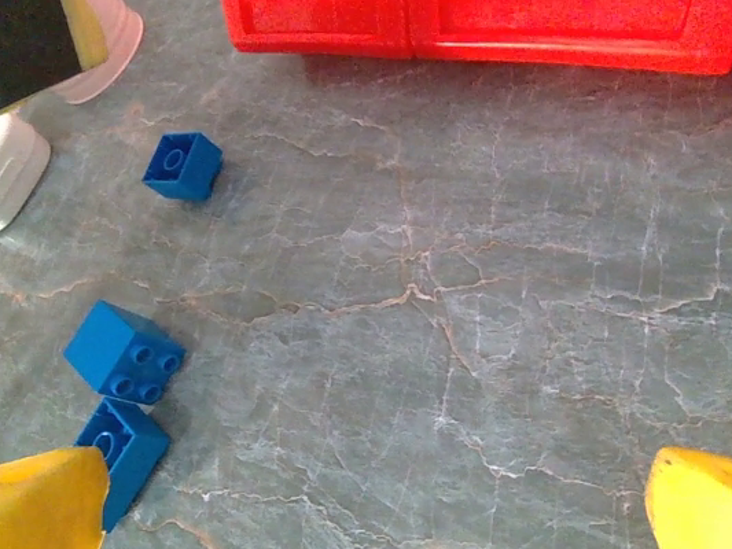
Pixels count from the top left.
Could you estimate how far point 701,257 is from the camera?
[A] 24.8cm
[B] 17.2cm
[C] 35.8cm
[B] 17.2cm
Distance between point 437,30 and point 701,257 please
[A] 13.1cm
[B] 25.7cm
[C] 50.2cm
[A] 13.1cm
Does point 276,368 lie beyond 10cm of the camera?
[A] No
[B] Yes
[B] Yes
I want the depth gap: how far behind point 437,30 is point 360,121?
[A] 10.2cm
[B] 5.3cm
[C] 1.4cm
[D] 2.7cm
[B] 5.3cm
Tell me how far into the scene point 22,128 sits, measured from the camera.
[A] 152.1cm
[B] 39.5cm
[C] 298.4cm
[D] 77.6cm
[B] 39.5cm
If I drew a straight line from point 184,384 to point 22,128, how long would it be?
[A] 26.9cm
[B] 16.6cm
[A] 26.9cm
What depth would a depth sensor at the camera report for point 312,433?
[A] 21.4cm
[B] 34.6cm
[A] 21.4cm
